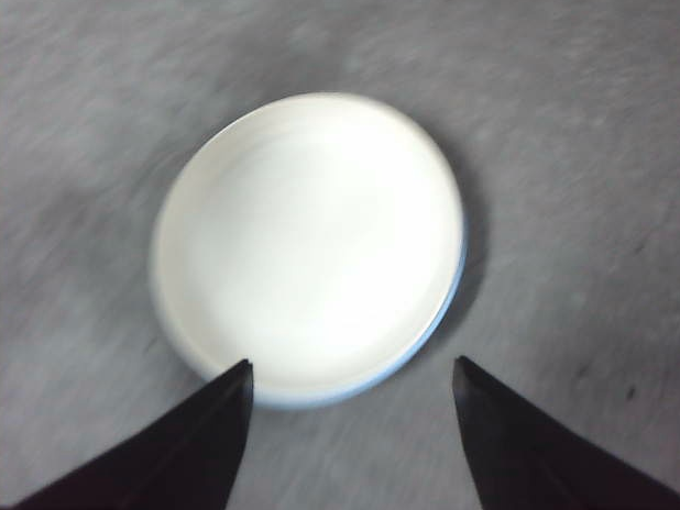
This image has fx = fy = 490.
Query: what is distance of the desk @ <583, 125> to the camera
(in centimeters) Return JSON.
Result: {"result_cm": 31.3}
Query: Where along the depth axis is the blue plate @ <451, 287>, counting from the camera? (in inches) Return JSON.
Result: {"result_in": 10.8}
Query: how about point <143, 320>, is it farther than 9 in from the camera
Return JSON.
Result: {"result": true}
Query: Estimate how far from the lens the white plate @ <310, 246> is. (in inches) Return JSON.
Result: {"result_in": 13.2}
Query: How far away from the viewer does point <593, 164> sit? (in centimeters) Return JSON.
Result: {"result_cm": 30.1}
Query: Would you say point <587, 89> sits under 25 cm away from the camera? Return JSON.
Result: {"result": false}
